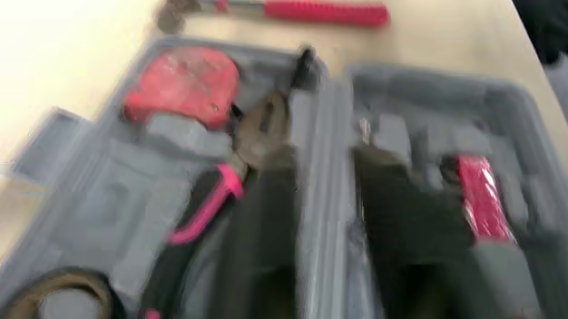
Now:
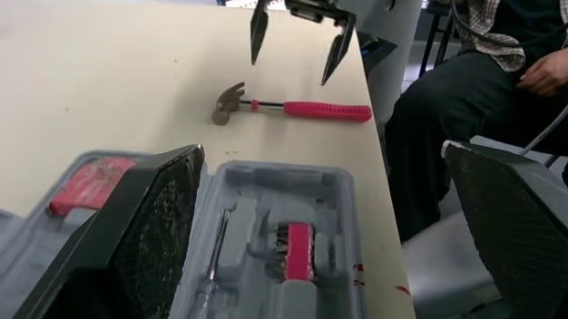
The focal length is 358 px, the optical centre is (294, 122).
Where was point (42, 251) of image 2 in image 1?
[124, 169]
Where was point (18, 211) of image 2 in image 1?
[81, 111]
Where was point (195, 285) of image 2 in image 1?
[348, 236]
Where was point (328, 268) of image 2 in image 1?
[527, 224]
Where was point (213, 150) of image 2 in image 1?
[321, 47]
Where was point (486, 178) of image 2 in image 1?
on the gripper
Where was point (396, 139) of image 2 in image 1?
hidden
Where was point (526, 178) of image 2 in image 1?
on the gripper
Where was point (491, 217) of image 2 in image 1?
on the gripper
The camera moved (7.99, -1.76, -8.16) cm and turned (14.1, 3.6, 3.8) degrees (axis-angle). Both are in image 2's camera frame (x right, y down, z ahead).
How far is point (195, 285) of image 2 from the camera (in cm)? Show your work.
In image 1: (348, 236)
Lens distortion: small
Corrected for the turn = (348, 236) rotated by (-14.1, -3.6, -3.8) degrees = (341, 338)
Shift in x = 341 − 195 = 146 px
Pixels from centre = 341 − 294 = 47 px
Depth = (focal length × move right − pixels from centre × move ahead) ÷ shift = (358 × 7.99 − 47 × (-8.16)) ÷ 146 = (2860.42 − (-383.52)) ÷ 146 = 3243.94 ÷ 146 = 22.2 cm
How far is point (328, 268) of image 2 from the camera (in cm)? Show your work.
In image 1: (527, 224)
Lens distortion: small
Corrected for the turn = (527, 224) rotated by (-14.1, -3.6, -3.8) degrees = (527, 305)
Shift in x = 527 − 328 = 199 px
Pixels from centre = 527 − 294 = 233 px
Depth = (focal length × move right − pixels from centre × move ahead) ÷ shift = (358 × 7.99 − 233 × (-8.16)) ÷ 199 = (2860.42 − (-1901.28)) ÷ 199 = 4761.7 ÷ 199 = 23.9 cm
